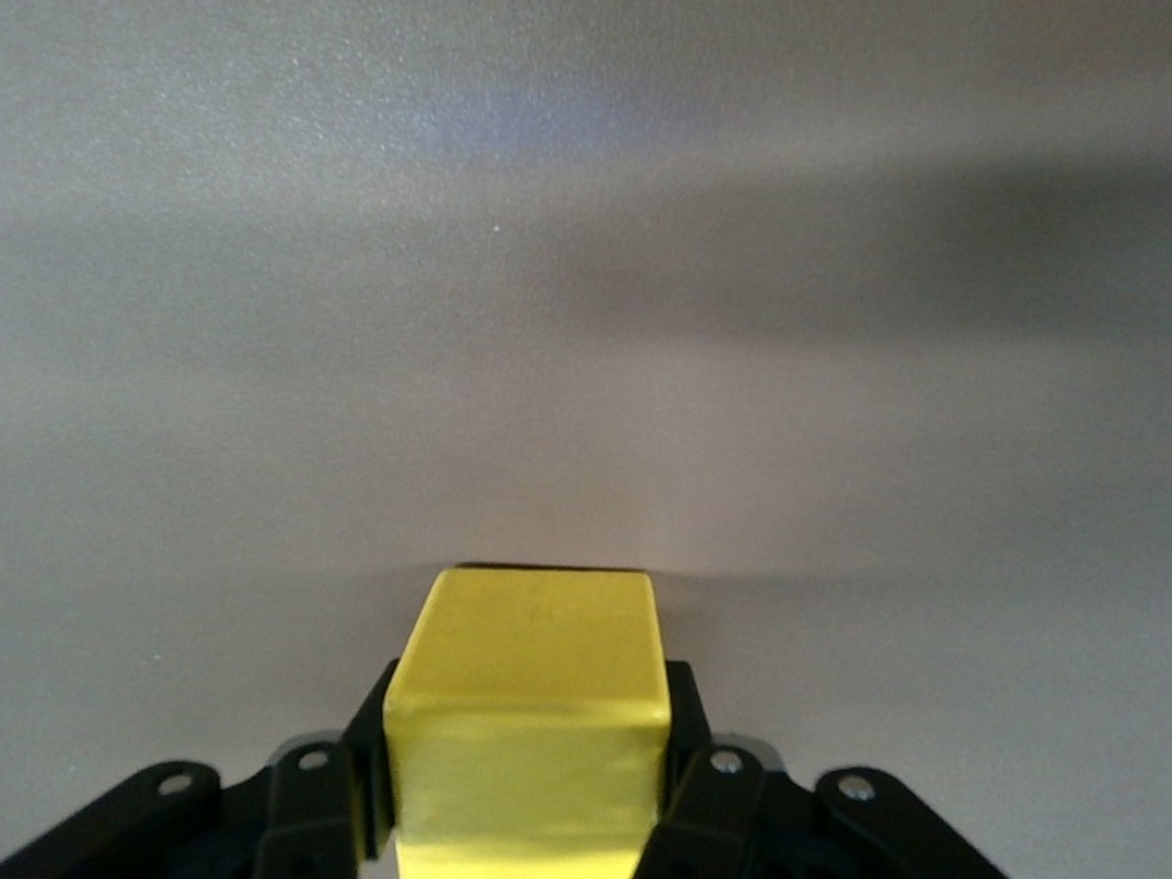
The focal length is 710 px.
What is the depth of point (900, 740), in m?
0.18
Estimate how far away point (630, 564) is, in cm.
16.5
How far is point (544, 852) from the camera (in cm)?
12.9
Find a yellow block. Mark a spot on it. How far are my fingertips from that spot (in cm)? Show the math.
Where the fingertips would meet: pixel (544, 700), depth ≈ 16.4 cm
Yellow block: pixel (526, 713), depth ≈ 12.1 cm
Ahead = object depth - fingertip depth = 12.1 - 16.4 = -4.3 cm
Right of the fingertips ≈ 0.0 cm
Down from the fingertips ≈ -1.3 cm
Total distance = sqrt(ahead^2 + right^2 + down^2) = sqrt((-4.3)^2 + 0.0^2 + (-1.3)^2) = 4.5 cm
